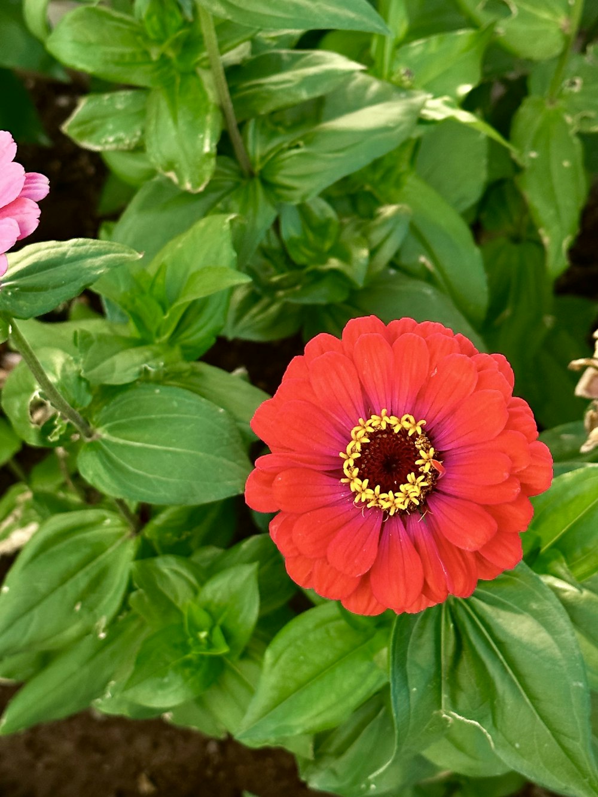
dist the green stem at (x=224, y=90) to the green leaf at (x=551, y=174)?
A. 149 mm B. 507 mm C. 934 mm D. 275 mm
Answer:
A. 149 mm
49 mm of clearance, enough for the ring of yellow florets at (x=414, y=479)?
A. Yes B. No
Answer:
A. Yes
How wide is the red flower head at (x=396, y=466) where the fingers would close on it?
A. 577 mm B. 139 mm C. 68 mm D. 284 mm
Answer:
C. 68 mm
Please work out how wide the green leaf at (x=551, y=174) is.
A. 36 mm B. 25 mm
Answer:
B. 25 mm
